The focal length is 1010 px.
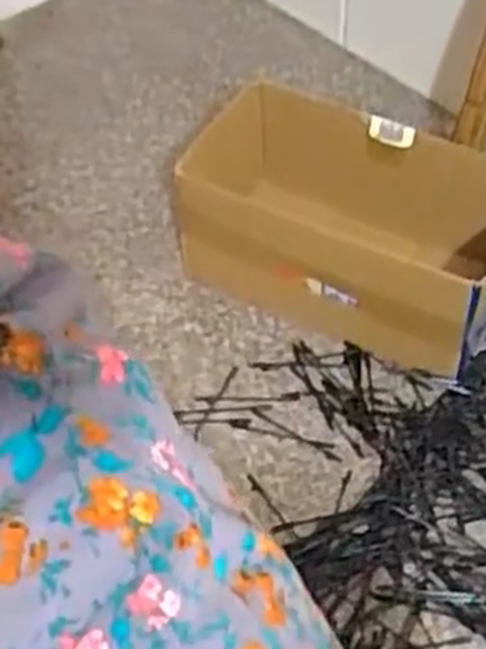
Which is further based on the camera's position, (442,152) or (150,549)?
(442,152)

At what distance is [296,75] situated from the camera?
151.9 cm

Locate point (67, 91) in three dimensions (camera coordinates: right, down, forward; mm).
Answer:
(-254, -338, 1492)

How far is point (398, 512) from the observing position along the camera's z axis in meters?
1.01

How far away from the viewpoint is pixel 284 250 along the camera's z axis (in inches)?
44.08

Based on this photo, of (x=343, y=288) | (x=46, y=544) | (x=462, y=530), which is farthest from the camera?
(x=343, y=288)

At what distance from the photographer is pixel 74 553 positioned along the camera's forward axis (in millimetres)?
247

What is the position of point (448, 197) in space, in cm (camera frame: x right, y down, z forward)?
(24.2, -14.9, 118.1)

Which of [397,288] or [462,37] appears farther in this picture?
[462,37]

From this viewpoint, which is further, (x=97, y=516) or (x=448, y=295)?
(x=448, y=295)

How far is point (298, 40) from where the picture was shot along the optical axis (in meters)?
1.55

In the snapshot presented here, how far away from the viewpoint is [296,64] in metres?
1.53

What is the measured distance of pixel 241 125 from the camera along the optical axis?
120.9 centimetres

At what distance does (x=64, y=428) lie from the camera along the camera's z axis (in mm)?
266

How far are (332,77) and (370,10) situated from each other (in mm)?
199

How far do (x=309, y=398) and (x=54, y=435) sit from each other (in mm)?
863

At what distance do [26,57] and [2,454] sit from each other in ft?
4.54

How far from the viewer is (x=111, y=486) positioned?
25.5cm

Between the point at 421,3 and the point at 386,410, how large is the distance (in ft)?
2.64

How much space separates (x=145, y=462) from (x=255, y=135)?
3.258 ft

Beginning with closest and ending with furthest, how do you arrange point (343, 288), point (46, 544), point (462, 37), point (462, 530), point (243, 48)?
1. point (46, 544)
2. point (462, 530)
3. point (343, 288)
4. point (462, 37)
5. point (243, 48)

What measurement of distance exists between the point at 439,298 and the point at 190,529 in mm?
836

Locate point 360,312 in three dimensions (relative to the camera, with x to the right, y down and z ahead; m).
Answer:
(0.131, -0.013, 1.122)
